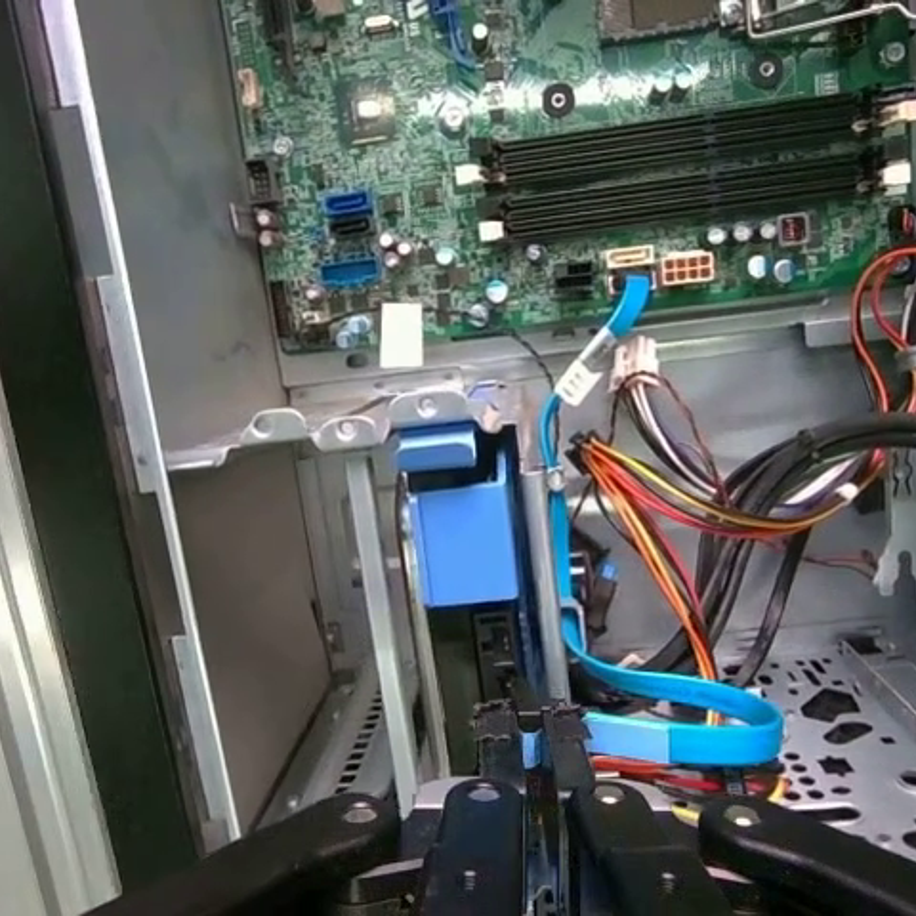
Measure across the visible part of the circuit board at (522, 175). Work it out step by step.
Real span ~ 23.4 cm
Opposite edges: (249, 175), (909, 175)
Span in the image = 909 - 249 = 660 px
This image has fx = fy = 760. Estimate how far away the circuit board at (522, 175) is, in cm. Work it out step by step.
Depth = focal length * real span / span in the image = 760 * 23.4 / 660 = 26.9 cm
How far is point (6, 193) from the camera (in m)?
0.14
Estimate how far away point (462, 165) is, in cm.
28.2
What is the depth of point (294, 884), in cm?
9.2
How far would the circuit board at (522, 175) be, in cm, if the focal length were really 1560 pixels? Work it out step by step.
Depth = focal length * real span / span in the image = 1560 * 23.4 / 660 = 55.3 cm
